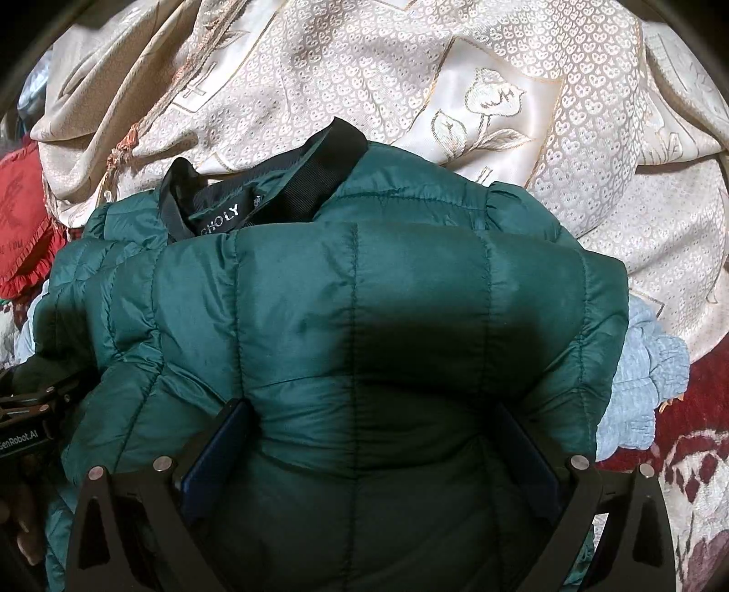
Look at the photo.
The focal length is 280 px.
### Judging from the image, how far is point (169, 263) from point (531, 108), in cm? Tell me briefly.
~26.4 cm

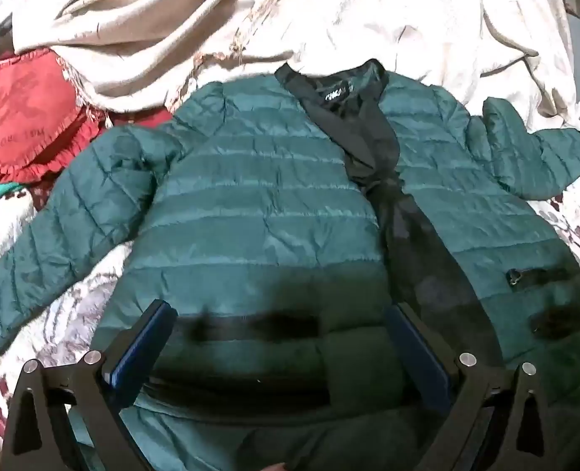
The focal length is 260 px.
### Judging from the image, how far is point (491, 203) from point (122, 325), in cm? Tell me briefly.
~35.8 cm

